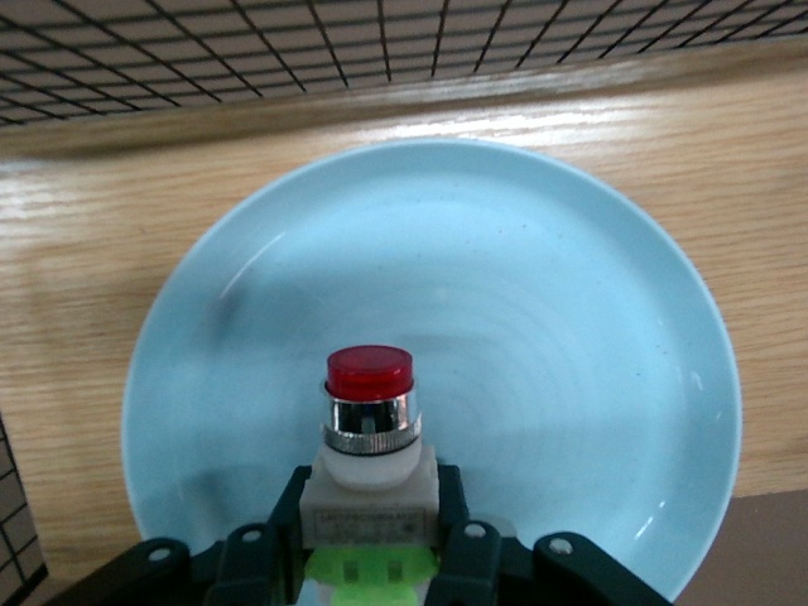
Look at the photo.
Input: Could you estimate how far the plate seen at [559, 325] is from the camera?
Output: 17.0 centimeters
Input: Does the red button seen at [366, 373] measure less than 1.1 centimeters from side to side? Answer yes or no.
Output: no
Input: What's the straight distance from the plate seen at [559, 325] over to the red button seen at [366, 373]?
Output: 7.6 centimeters
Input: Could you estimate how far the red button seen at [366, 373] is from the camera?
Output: 13.0 centimeters
